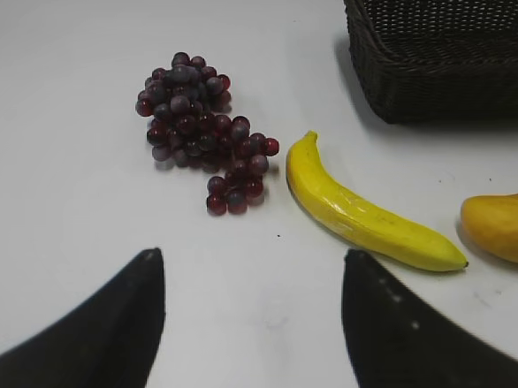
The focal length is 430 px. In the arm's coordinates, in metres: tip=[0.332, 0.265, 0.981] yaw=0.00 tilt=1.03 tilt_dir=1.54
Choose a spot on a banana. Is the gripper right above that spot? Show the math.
Banana: at (358, 215)
Where the gripper would land: below the image
Error right in the image ≈ 0.104 m
Error up in the image ≈ 0.148 m
Image right, in the arm's axes = (cos(yaw), sin(yaw)) = (cos(0.00), sin(0.00)) = (1.000, 0.000)
Image up, in the arm's axes = (-sin(yaw), cos(yaw)) = (0.000, 1.000)
Move = error right × image right + error up × image up = 0.104 × (1.000, 0.000) + 0.148 × (0.000, 1.000) = (0.104, 0.148) m
New position = tip + move = (0.332, 0.265) + (0.104, 0.148) = (0.436, 0.413) m
Length of the move = √(0.104² + 0.148²) = 0.181 m
Lined up (within 0.02 m)? 0.181 ≥ 0.02, so no
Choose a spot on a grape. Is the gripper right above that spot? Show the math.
Grape: at (200, 125)
Where the gripper would land: below the image
Error right in the image ≈ -0.036 m
Error up in the image ≈ 0.232 m
Image right, in the arm's axes = (cos(yaw), sin(yaw)) = (cos(0.00), sin(0.00)) = (1.000, 0.000)
Image up, in the arm's axes = (-sin(yaw), cos(yaw)) = (0.000, 1.000)
Move = error right × image right + error up × image up = -0.036 × (1.000, 0.000) + 0.232 × (0.000, 1.000) = (-0.036, 0.232) m
New position = tip + move = (0.332, 0.265) + (-0.036, 0.232) = (0.296, 0.497) m
Length of the move = √((-0.036)² + 0.232²) = 0.235 m
Lined up (within 0.02 m)? 0.235 ≥ 0.02, so no
